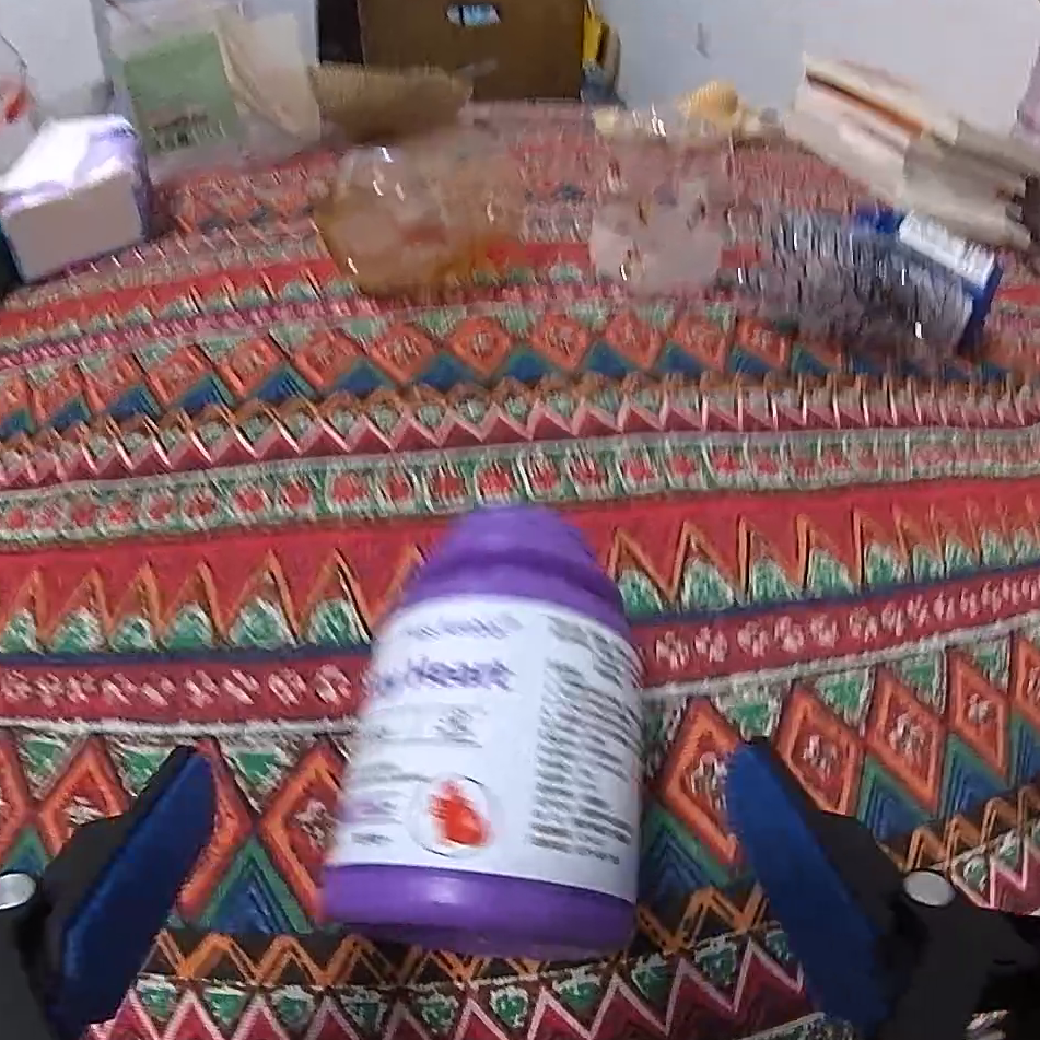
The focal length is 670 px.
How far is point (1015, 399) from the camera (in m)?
0.286
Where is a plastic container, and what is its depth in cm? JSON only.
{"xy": [2, 124], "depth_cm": 35.9}
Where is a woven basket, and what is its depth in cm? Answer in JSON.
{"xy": [373, 104], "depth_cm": 44.0}
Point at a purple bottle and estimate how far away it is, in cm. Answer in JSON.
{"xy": [488, 805], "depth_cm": 10.8}
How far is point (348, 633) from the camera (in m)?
0.202
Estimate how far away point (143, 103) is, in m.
0.410
